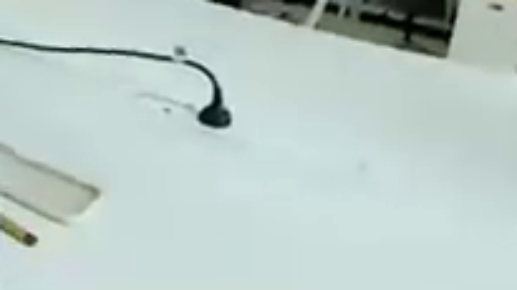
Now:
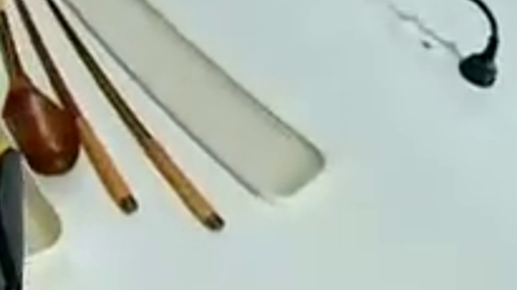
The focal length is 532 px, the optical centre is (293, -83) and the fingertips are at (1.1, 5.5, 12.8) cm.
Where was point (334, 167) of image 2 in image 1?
[107, 197]
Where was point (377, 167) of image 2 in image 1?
[143, 193]
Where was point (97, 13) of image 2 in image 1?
out of view
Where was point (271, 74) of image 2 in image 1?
[46, 148]
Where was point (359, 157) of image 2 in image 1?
[129, 192]
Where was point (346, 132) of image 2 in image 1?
[114, 175]
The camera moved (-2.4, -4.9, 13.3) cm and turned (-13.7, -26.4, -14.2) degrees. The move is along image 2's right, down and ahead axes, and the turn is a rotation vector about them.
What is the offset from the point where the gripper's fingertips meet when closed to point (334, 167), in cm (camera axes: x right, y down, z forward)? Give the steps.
Same point in image 1: (107, 197)
Lens distortion: too large to triangulate
Estimated depth ≈ 29.7 cm
Right of the camera ≈ 2.4 cm
Down from the camera ≈ 15.2 cm
From the fingertips = (right, down, depth) - fingertips = (2.4, 15.2, 29.7) - (1.1, 5.5, 12.8) = (1.3, 9.7, 16.9) cm
Would the fingertips close on that exact spot? no
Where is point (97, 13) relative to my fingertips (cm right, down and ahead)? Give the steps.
Same point in image 1: out of view, so can't triangulate
Estimated depth ≈ 34.7 cm
Right of the camera ≈ -13.6 cm
Down from the camera ≈ 6.7 cm
From the fingertips = (right, down, depth) - fingertips = (-13.6, 6.7, 34.7) - (1.1, 5.5, 12.8) = (-14.7, 1.2, 21.9) cm
Would the fingertips close on that exact spot? no
